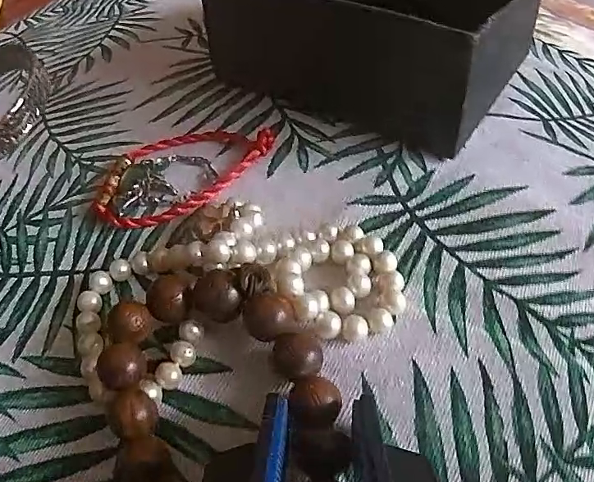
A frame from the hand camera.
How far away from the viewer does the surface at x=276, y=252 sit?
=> Around 15.6 cm
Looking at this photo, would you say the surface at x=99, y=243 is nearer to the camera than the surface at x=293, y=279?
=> No
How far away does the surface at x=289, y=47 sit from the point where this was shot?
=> Around 20.3 cm
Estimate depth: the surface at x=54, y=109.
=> Around 24.9 cm
